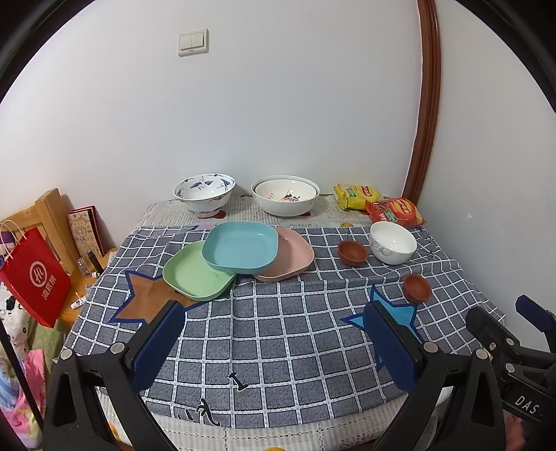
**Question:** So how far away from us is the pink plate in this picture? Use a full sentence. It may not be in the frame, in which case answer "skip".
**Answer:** Looking through the camera, the pink plate is about 45.7 centimetres away.

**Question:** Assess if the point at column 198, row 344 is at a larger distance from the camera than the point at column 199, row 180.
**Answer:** No

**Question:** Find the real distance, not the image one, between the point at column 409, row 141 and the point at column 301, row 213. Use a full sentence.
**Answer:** A straight line from the point at column 409, row 141 to the point at column 301, row 213 would be 55.8 centimetres long.

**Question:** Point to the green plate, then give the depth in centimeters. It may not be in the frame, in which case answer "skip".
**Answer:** column 195, row 276, 40.7 centimetres

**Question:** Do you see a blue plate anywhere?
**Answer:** Yes

